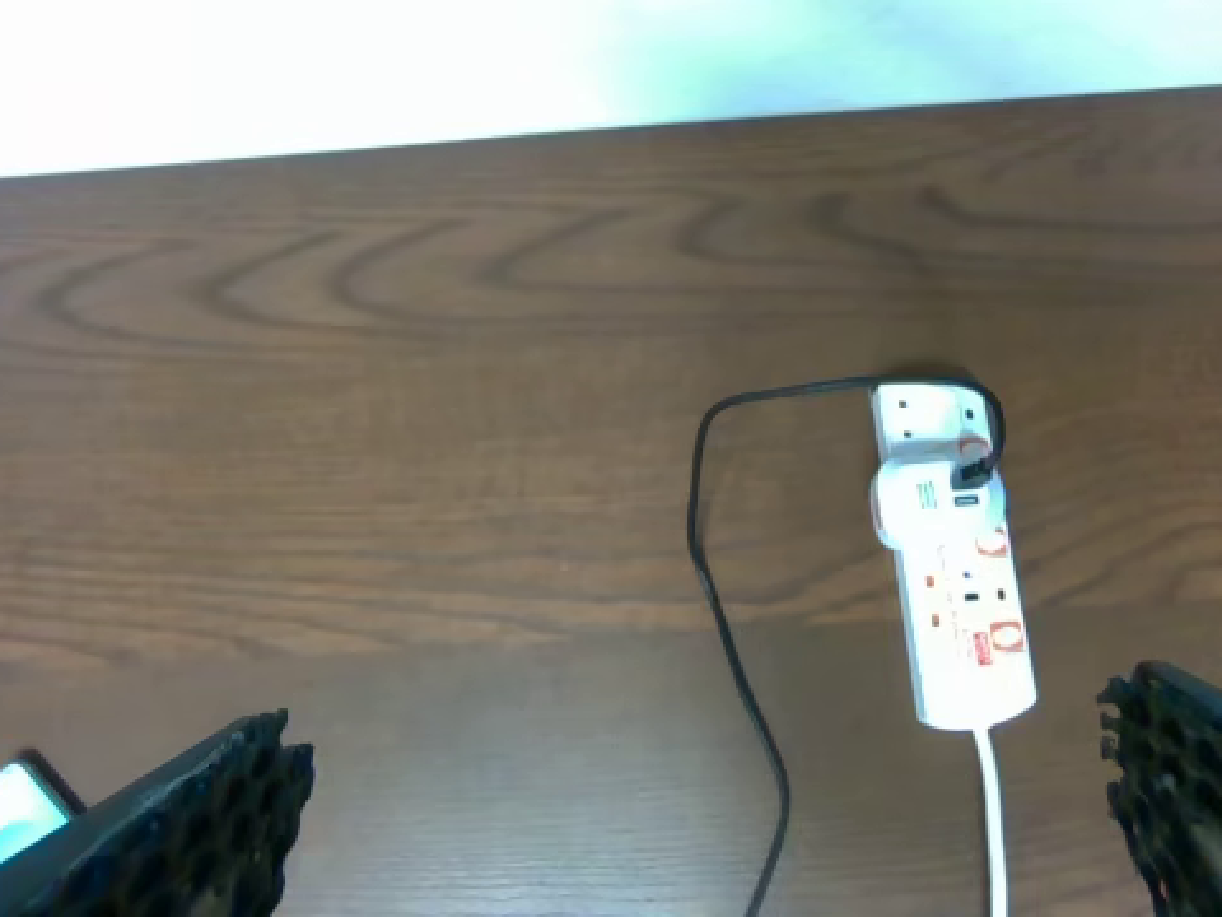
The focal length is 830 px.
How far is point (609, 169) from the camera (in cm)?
58.3
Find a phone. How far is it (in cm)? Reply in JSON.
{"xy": [14, 813], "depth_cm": 48.2}
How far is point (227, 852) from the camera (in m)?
0.085
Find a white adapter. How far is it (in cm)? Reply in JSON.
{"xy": [943, 523], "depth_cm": 45.4}
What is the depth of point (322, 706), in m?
0.499
